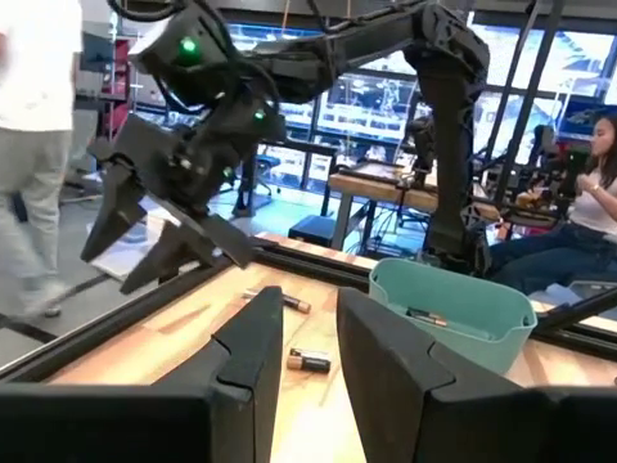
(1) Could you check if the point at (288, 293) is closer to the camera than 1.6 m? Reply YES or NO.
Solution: YES
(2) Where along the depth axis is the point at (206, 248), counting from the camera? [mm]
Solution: 343 mm
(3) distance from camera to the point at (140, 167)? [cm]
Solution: 31.9 cm
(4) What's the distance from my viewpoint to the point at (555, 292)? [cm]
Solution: 245.4 cm
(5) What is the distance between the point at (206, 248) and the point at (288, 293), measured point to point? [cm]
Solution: 33.2 cm
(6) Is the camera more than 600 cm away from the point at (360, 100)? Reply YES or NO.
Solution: NO
